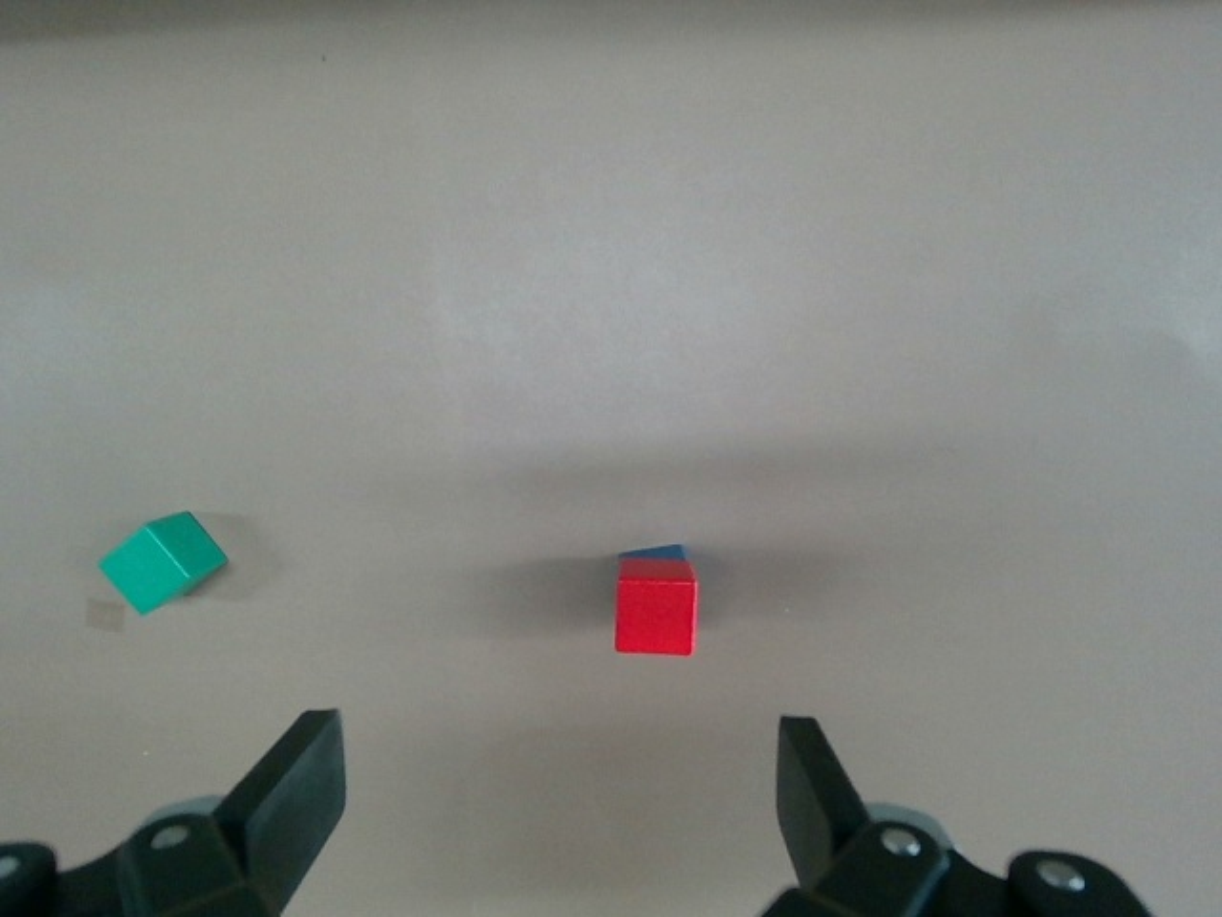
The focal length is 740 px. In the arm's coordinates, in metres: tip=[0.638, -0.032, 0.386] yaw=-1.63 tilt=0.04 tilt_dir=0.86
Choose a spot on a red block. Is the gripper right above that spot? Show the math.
Red block: at (655, 597)
Spot straight below the gripper: (612, 493)
Offset right in the picture ≈ 0.029 m
Offset up in the picture ≈ -0.052 m
Picture right, in the arm's axes = (cos(yaw), sin(yaw)) = (cos(-1.63), sin(-1.63)) = (-0.059, -0.998)
Picture up, in the arm's axes = (-sin(yaw), cos(yaw)) = (0.998, -0.059)
Move = offset right × picture right + offset up × picture up = 0.029 × (-0.059, -0.998) + (-0.052) × (0.998, -0.059) = (-0.054, -0.026) m
New position = tip + move = (0.638, -0.032) + (-0.054, -0.026) = (0.584, -0.058) m
Length of the move = √((-0.054)² + (-0.026)²) = 0.060 m
Lined up (within 0.02 m)? 0.060 ≥ 0.02, so no
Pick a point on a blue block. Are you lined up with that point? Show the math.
Blue block: at (673, 553)
Spot straight below the gripper: (612, 493)
Offset right in the picture ≈ 0.045 m
Offset up in the picture ≈ -0.041 m
Picture right, in the arm's axes = (cos(yaw), sin(yaw)) = (cos(-1.63), sin(-1.63)) = (-0.059, -0.998)
Picture up, in the arm's axes = (-sin(yaw), cos(yaw)) = (0.998, -0.059)
Move = offset right × picture right + offset up × picture up = 0.045 × (-0.059, -0.998) + (-0.041) × (0.998, -0.059) = (-0.044, -0.042) m
New position = tip + move = (0.638, -0.032) + (-0.044, -0.042) = (0.594, -0.074) m
Length of the move = √((-0.044)² + (-0.042)²) = 0.061 m
Lined up (within 0.02 m)? 0.061 ≥ 0.02, so no
